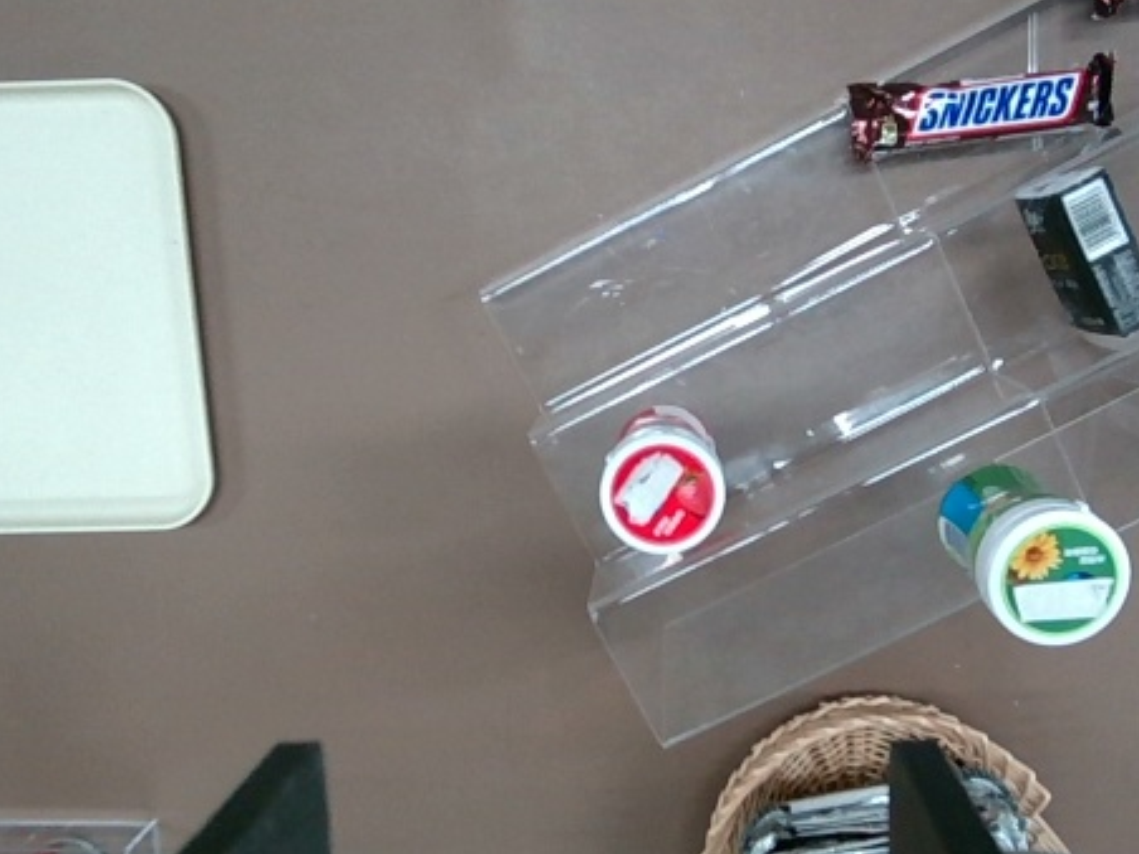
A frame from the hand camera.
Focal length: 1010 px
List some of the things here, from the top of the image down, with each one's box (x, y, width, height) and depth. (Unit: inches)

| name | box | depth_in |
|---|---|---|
| white jar with red label | [600, 406, 126, 148] | 15.9 |
| white tub with green lid | [940, 466, 191, 181] | 13.9 |

